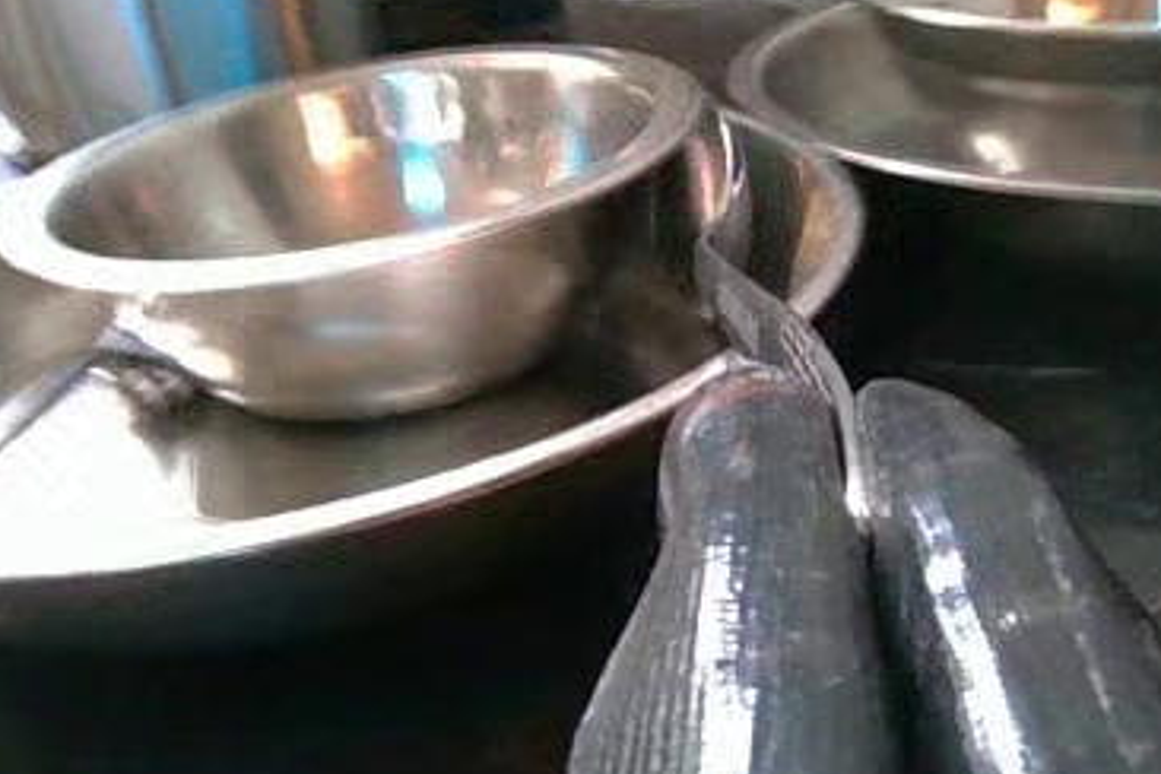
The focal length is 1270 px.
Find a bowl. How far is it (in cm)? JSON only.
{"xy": [423, 191], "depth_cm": 26.0}
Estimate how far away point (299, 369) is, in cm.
20.6
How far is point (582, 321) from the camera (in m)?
0.220
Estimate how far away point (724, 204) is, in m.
0.219
